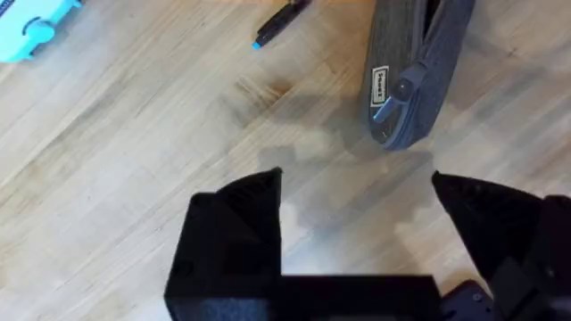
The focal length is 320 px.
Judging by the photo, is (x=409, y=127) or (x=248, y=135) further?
(x=248, y=135)

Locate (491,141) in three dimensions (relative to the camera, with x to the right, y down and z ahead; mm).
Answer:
(222, -24, 347)

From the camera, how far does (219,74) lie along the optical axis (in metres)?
0.364

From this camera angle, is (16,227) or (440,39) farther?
(16,227)

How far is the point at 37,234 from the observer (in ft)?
1.304

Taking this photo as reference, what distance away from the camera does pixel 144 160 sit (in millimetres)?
379

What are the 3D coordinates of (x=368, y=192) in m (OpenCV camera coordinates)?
(0.095, 0.031, 0.361)

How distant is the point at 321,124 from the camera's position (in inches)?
14.14

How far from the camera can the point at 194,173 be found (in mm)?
375

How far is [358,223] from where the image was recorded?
364 millimetres

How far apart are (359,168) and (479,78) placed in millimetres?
157

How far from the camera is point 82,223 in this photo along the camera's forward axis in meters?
0.391

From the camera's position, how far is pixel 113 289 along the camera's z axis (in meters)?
0.393

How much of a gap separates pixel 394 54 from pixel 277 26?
0.134 m

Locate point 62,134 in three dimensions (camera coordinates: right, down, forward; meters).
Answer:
(-0.262, -0.035, 0.386)

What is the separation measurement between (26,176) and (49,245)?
0.292ft

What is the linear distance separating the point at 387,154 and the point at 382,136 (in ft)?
0.159

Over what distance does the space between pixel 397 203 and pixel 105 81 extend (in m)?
0.360

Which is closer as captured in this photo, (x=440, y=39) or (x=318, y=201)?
(x=440, y=39)

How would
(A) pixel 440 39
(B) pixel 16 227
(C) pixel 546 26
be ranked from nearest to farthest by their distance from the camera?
(A) pixel 440 39 → (C) pixel 546 26 → (B) pixel 16 227

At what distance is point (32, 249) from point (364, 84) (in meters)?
0.440

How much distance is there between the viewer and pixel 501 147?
13.65 inches

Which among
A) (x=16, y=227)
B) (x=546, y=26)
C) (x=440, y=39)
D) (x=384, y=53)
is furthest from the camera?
(x=16, y=227)
